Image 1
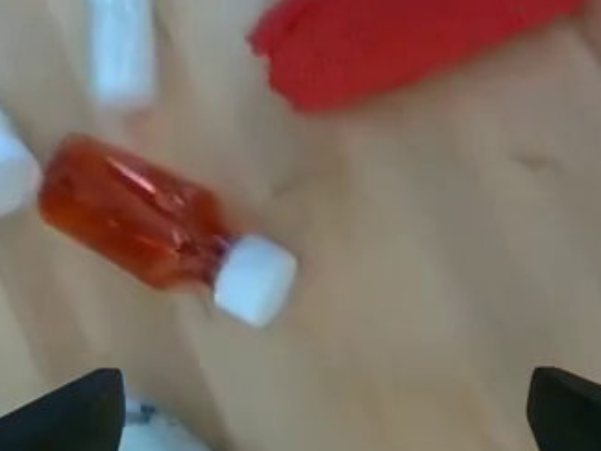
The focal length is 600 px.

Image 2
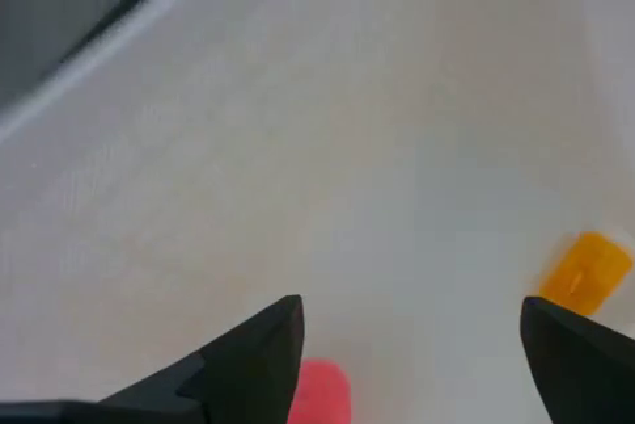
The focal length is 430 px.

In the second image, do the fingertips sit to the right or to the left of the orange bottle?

left

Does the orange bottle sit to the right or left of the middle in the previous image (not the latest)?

left

